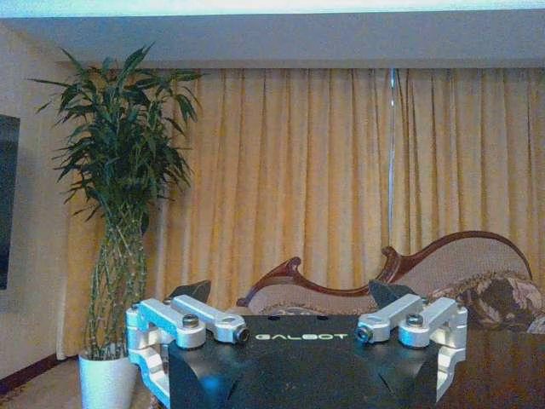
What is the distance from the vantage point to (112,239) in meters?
1.920

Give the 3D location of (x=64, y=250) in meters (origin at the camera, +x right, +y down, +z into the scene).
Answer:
(-1.665, 0.338, 2.609)

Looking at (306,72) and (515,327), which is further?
(306,72)

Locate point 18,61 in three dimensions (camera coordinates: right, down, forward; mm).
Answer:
(-1683, -958, 2161)

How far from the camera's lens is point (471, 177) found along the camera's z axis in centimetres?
252.5

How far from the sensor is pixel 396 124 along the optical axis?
8.442 ft

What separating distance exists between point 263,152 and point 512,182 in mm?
1892

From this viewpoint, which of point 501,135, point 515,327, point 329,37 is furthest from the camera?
point 501,135

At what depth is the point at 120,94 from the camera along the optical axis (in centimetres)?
193.8

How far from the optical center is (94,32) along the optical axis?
6.983ft

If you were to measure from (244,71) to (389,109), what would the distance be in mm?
1183

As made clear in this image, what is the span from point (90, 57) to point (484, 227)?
318.7cm

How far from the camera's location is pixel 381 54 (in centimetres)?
234.5

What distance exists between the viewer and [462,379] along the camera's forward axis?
53.1cm

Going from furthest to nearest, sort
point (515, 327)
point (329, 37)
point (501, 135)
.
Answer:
point (501, 135) → point (329, 37) → point (515, 327)

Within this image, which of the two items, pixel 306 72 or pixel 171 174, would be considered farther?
pixel 306 72

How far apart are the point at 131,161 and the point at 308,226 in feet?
4.315

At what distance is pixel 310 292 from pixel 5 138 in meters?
1.916

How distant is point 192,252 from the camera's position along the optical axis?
101.33 inches

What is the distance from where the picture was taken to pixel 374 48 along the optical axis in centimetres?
224.9

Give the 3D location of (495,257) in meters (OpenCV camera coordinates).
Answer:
(1.254, 0.283, 1.890)

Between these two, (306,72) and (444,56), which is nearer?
(444,56)

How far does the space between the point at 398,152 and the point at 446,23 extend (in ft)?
2.950
